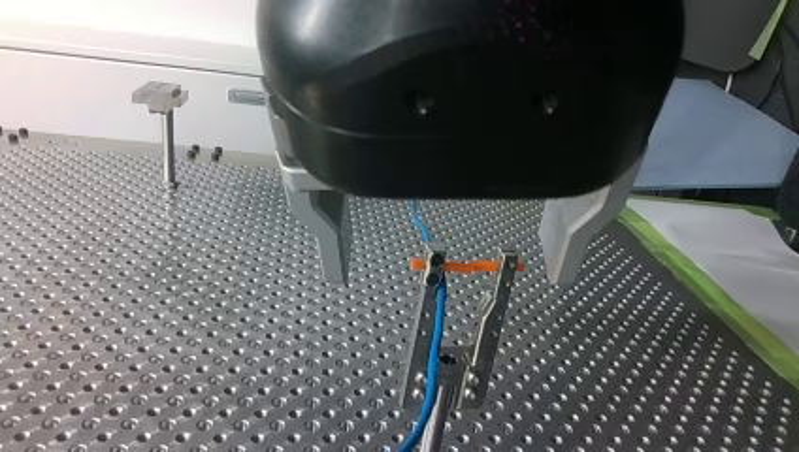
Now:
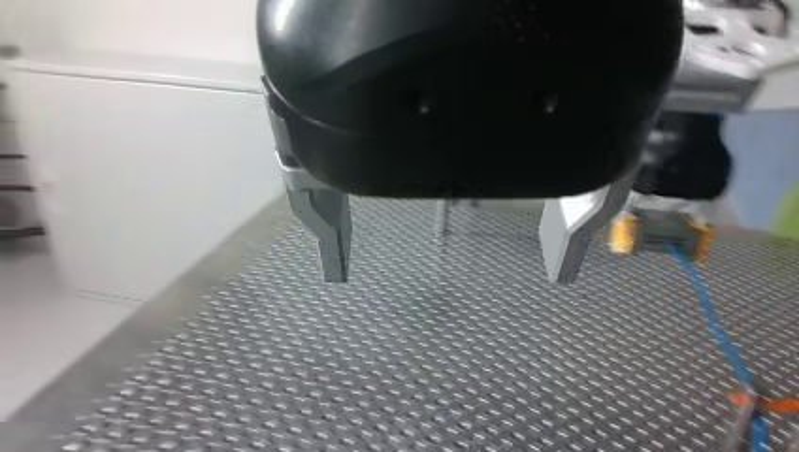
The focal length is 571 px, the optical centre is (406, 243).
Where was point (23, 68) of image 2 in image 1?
out of view
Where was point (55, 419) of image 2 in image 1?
out of view
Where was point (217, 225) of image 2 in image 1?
out of view
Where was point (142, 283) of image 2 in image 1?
out of view
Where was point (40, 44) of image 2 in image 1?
out of view
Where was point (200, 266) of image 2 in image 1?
out of view
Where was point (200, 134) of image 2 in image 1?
out of view
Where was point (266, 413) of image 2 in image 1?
out of view
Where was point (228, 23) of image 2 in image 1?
out of view
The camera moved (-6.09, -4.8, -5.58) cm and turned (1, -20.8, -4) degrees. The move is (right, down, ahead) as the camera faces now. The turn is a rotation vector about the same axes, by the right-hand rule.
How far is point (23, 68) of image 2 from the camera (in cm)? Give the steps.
Same point in image 1: out of view, so can't triangulate
Estimated depth ≈ 149.2 cm
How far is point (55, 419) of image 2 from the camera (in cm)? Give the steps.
Same point in image 1: out of view, so can't triangulate
Estimated depth ≈ 41.7 cm
